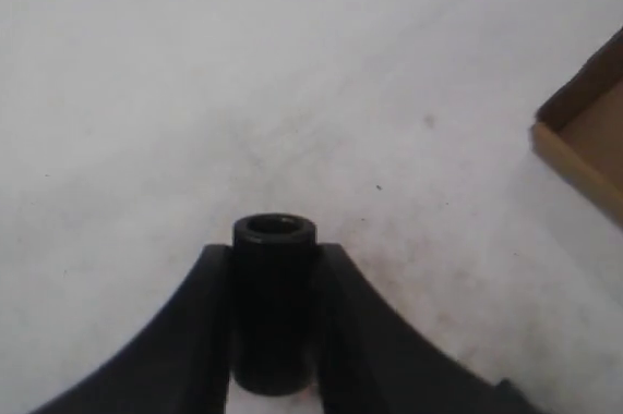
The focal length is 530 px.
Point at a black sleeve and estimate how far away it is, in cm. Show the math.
Location: (274, 317)
Endpoints: (265, 394), (278, 214)
Size in pixels = √((278 - 265)² + (394 - 214)²) = 180 px
Physical size ≈ 3.5 cm
Distance = focal length · physical size / size in pixels = 530 · 3.5 / 180 = 10.3 cm
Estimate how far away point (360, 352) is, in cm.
7.6
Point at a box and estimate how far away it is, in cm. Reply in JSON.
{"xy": [578, 142], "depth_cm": 33.5}
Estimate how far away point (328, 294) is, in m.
0.097
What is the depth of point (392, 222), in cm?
35.8
